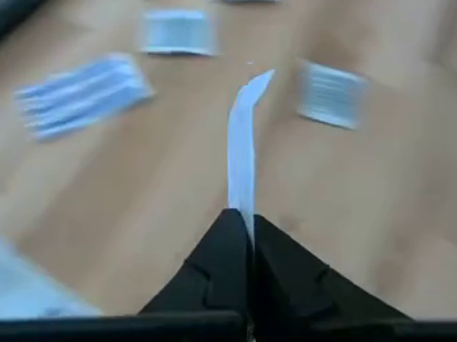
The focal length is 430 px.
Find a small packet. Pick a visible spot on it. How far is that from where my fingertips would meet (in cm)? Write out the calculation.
Where the fingertips would meet: pixel (249, 231), depth ≈ 11.0 cm
Small packet: pixel (177, 30), depth ≈ 36.7 cm
Ahead = object depth - fingertip depth = 36.7 - 11.0 = 25.7 cm
Right of the fingertips ≈ -3.8 cm
Down from the fingertips ≈ -12.8 cm
Straight-line distance = sqrt(ahead^2 + right^2 + down^2) = sqrt(25.7^2 + (-3.8)^2 + (-12.8)^2) = 29.0 cm
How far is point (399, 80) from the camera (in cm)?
34.5
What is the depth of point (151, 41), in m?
0.360
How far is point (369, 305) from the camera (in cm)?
6.2
